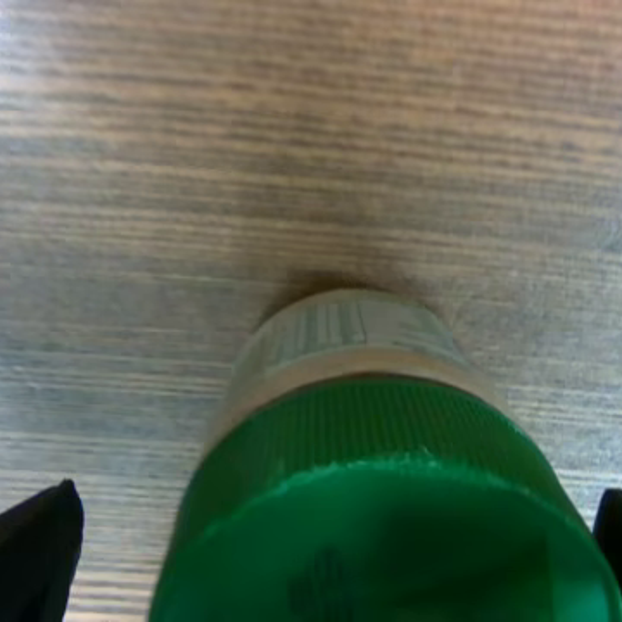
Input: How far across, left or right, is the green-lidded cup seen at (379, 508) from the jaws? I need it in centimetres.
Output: right 0.5 centimeters
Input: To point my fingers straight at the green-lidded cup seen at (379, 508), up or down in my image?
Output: up
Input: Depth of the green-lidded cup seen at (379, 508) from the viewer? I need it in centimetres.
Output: 6.6 centimeters
